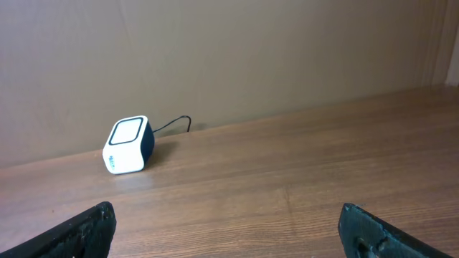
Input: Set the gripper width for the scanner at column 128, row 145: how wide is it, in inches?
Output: 4.4 inches
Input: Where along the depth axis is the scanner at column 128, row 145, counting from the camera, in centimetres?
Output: 49.7 centimetres
